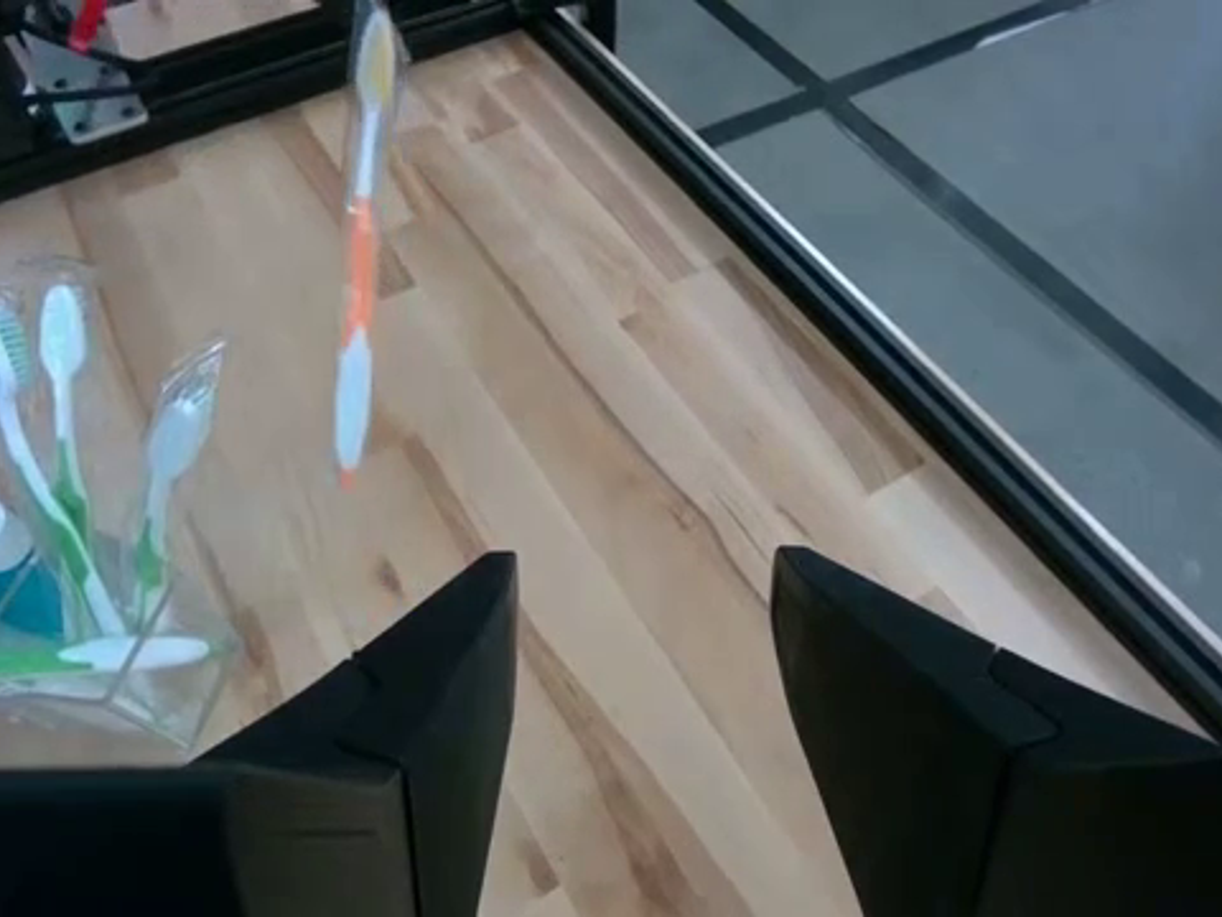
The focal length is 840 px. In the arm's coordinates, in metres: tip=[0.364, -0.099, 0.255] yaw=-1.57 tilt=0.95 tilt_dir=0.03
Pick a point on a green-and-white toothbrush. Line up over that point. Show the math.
Green-and-white toothbrush: at (62, 327)
Where the gripper would land: (629, 874)
Offset right in the image ≈ -0.192 m
Offset up in the image ≈ 0.146 m
Image right, in the arm's axes = (cos(yaw), sin(yaw)) = (cos(-1.57), sin(-1.57)) = (0.001, -1.000)
Image up, in the arm's axes = (-sin(yaw), cos(yaw)) = (1.000, 0.001)
Move = offset right × image right + offset up × image up = -0.192 × (0.001, -1.000) + 0.146 × (1.000, 0.001) = (0.146, 0.192) m
Goal = tip + move = (0.364, -0.099) + (0.146, 0.192) = (0.510, 0.093) m
Distance to move = √(0.146² + 0.192²) = 0.241 m
Lined up already (within 0.02 m)? 0.241 ≥ 0.02, so no
